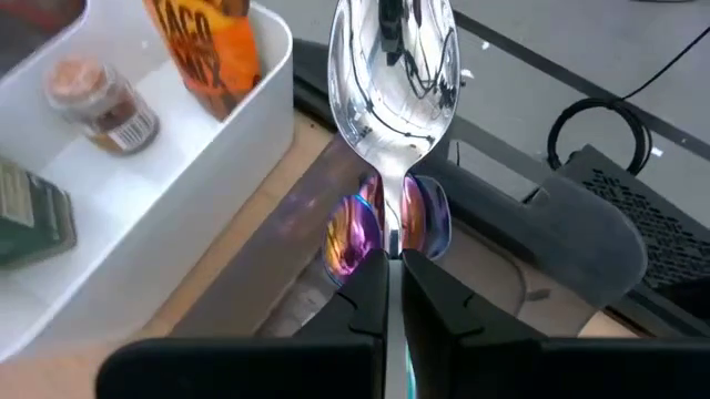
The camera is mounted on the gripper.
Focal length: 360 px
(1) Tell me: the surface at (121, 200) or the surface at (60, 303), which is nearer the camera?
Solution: The surface at (60, 303)
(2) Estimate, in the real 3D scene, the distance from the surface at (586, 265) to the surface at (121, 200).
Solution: Roughly 0.269 meters
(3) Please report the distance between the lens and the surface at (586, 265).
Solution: Roughly 0.174 meters
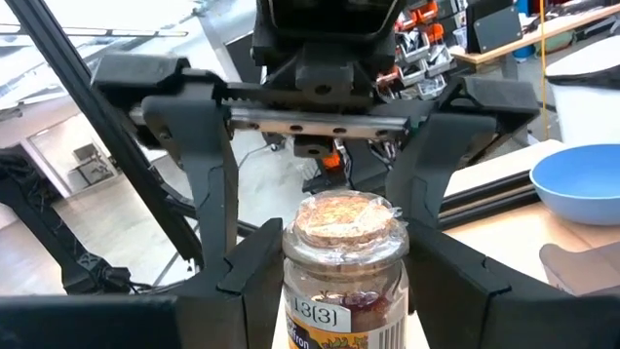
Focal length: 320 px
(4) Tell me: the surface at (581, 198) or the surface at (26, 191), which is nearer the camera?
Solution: The surface at (581, 198)
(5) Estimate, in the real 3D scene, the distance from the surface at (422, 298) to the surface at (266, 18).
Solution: Roughly 0.115 meters
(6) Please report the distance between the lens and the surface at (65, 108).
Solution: Roughly 4.525 meters
